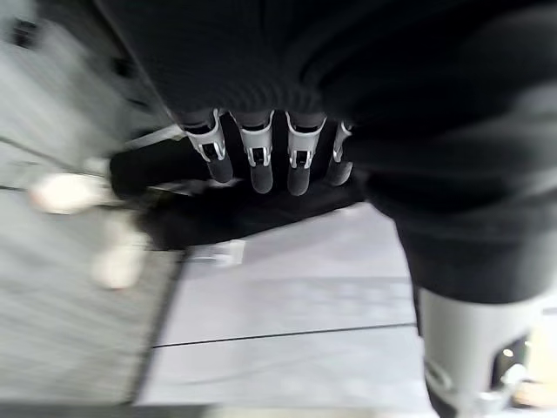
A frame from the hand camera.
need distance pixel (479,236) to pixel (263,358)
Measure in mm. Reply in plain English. About 796 mm, straight-line.
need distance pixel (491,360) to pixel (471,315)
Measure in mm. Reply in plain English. About 23 mm, straight-line.
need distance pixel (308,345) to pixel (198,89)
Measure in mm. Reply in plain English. About 766 mm, straight-line.
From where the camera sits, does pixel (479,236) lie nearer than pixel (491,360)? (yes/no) yes
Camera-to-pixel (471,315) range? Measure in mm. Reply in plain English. That's 79 mm.
